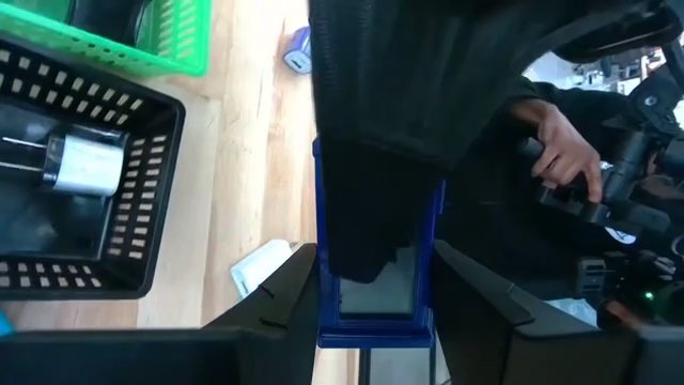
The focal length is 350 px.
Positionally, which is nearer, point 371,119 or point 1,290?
point 371,119

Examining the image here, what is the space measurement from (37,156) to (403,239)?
0.213 metres

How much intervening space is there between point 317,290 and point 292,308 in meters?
0.021

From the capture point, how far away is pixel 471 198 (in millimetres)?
755

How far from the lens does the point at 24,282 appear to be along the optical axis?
154 mm

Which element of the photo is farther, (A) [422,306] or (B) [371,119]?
(A) [422,306]

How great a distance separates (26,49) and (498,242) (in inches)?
29.12

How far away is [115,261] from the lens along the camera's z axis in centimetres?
19.8

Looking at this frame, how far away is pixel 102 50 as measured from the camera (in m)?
0.175

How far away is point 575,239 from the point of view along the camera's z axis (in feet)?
2.177

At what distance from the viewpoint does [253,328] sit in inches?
2.29

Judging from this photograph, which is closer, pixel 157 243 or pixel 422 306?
pixel 422 306

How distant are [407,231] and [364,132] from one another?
24 millimetres

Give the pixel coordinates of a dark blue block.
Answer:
(374, 337)

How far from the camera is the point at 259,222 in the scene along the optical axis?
11.69 inches

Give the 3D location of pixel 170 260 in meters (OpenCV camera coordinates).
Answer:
(-0.123, 0.045, 0.242)

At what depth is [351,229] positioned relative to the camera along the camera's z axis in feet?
0.238

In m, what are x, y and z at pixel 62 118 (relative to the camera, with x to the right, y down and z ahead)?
(-0.163, -0.045, 0.197)
